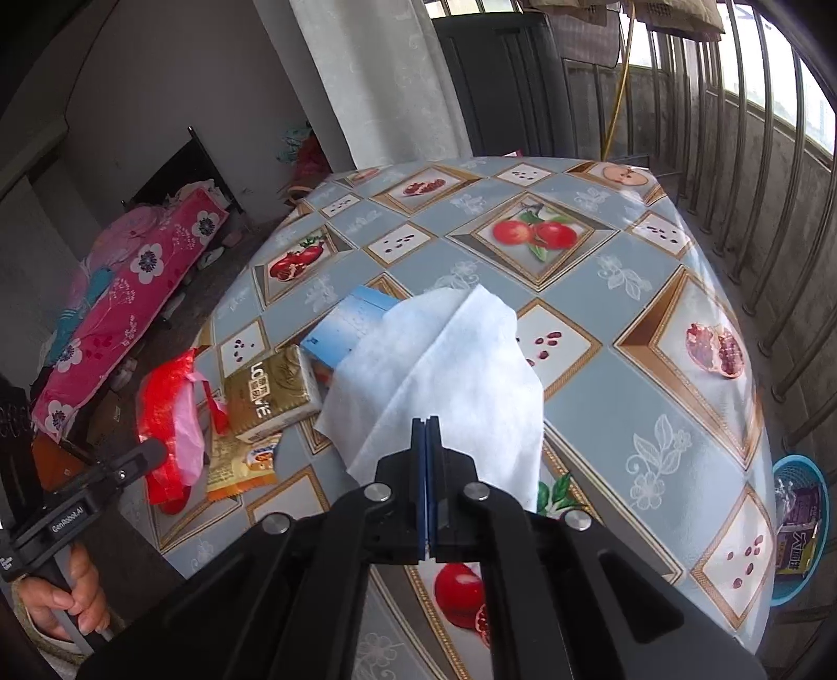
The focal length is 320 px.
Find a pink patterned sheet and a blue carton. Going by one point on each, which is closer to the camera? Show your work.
Pink patterned sheet: pixel (176, 241), depth ≈ 151.3 cm
Blue carton: pixel (359, 313), depth ≈ 23.5 cm
Depths: 23.5 < 151.3
Closer to the camera: blue carton
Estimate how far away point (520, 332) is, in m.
0.223
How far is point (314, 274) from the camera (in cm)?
35.9
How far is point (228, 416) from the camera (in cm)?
21.4
